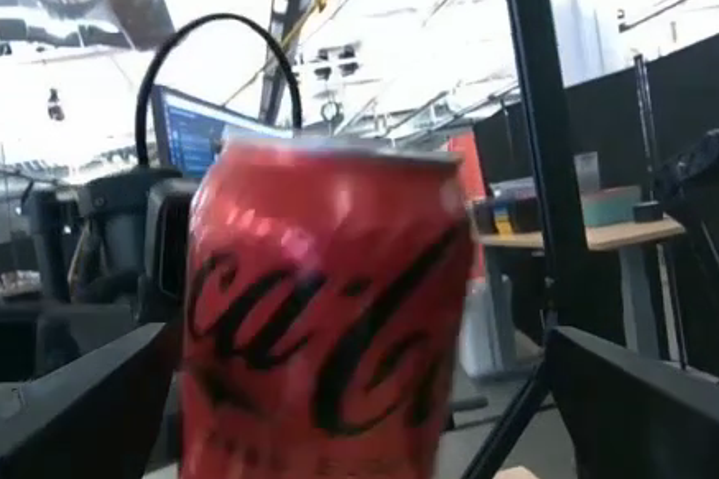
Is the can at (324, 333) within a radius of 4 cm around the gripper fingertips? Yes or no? yes
